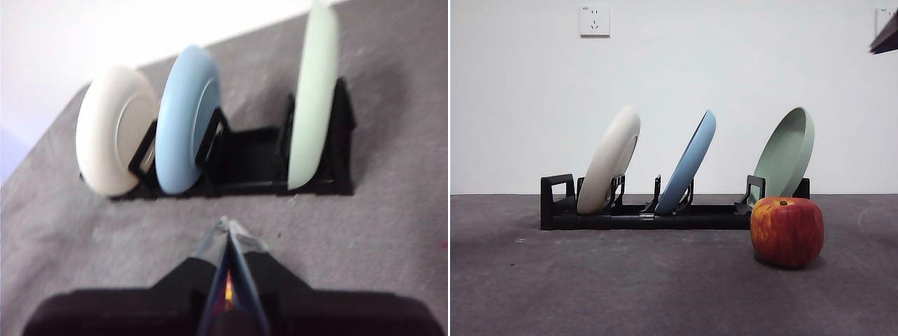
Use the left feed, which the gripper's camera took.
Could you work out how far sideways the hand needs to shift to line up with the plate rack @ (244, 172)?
Right by 2.3 cm

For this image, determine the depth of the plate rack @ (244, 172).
45.5 cm

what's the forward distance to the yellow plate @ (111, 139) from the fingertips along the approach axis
29.1 cm

